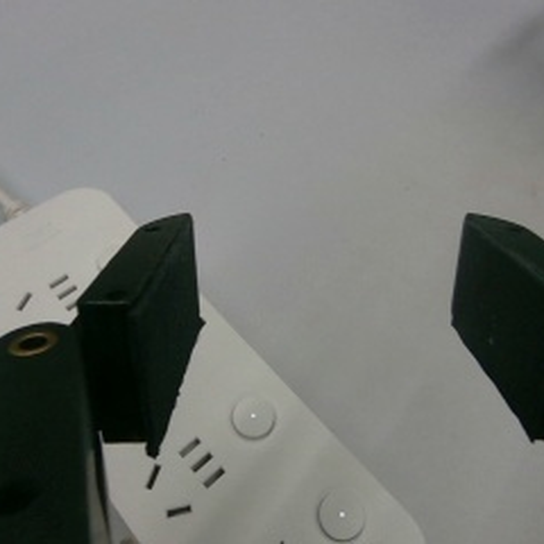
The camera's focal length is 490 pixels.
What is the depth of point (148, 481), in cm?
15.3
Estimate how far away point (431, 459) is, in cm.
19.1
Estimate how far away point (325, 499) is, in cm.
15.3
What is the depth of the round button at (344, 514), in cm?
15.2
